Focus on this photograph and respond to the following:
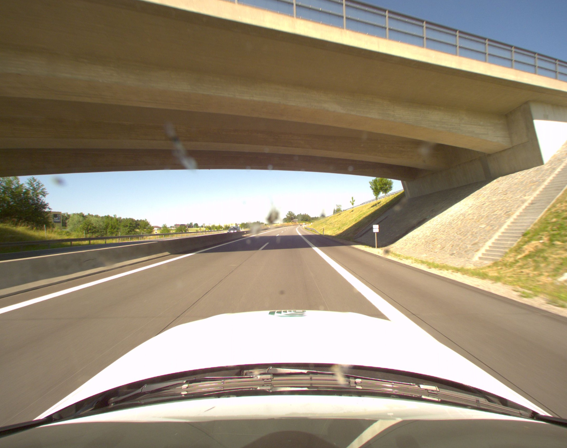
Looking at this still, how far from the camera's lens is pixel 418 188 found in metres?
26.7

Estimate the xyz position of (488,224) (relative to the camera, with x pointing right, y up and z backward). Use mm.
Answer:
(10618, -44, -11838)

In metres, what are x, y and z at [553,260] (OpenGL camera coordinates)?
(8.95, -1.21, -7.58)

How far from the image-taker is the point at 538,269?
757cm

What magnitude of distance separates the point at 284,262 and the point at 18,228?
101ft

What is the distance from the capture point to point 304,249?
14.1 metres

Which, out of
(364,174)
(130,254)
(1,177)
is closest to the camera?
(130,254)

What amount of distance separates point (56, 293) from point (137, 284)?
5.28 feet

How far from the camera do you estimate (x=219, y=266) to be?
8.63 meters

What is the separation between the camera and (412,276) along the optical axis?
6.59m

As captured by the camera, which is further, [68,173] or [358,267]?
[68,173]

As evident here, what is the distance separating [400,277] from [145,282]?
7149 mm

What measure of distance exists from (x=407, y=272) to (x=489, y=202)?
11.4 m

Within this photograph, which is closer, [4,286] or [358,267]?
[4,286]

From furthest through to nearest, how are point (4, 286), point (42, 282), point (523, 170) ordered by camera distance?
point (523, 170)
point (42, 282)
point (4, 286)

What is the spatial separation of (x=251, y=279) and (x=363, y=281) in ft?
10.00

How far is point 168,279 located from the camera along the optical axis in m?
6.70

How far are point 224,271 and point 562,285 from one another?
32.8 feet

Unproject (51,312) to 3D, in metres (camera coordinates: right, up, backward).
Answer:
(-4.27, -1.60, -4.23)

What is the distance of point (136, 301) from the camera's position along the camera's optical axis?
4698mm

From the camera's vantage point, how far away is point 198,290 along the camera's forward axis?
213 inches

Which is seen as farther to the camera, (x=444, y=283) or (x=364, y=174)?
(x=364, y=174)

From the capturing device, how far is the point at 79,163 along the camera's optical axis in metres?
16.5
